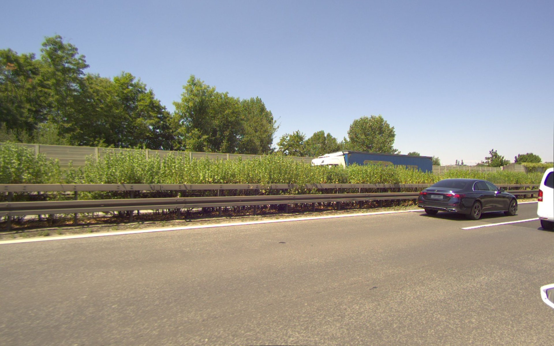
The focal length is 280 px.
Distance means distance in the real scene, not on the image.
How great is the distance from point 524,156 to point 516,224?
94.1m

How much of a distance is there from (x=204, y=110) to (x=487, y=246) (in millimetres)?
32684

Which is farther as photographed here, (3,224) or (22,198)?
(22,198)

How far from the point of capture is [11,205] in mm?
6708

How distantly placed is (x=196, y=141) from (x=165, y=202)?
25.8 m

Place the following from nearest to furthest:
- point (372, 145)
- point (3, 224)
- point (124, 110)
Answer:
1. point (3, 224)
2. point (124, 110)
3. point (372, 145)

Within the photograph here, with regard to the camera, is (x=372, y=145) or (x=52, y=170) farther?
(x=372, y=145)

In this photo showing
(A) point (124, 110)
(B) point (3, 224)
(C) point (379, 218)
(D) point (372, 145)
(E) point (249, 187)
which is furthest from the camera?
(D) point (372, 145)

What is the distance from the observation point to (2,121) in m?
24.1

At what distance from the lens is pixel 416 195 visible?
9.31 meters

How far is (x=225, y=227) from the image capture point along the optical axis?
7856mm

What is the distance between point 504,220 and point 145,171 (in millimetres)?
11903

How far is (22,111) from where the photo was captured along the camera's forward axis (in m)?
28.9

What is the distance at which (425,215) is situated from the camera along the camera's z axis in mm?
10519

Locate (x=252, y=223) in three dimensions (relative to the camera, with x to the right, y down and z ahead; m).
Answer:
(-0.76, 1.37, 8.25)

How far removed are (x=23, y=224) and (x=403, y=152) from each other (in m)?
31.6

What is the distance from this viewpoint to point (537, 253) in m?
5.57

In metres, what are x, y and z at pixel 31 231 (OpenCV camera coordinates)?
(-5.78, 1.26, 6.62)

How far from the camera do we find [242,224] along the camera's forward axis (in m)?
8.24

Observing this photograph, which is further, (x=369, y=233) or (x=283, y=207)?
(x=283, y=207)

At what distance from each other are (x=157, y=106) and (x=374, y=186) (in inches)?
1255

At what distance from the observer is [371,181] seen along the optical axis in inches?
522

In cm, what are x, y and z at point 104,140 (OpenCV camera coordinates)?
(-1959, -377, 3189)
